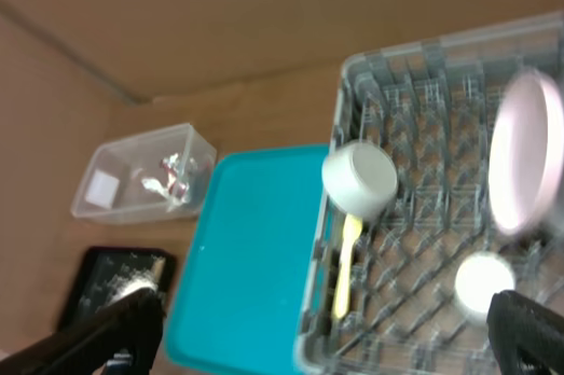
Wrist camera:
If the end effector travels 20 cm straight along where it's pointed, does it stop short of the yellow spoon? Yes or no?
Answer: Yes
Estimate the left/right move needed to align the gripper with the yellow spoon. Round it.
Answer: Right: 4 cm
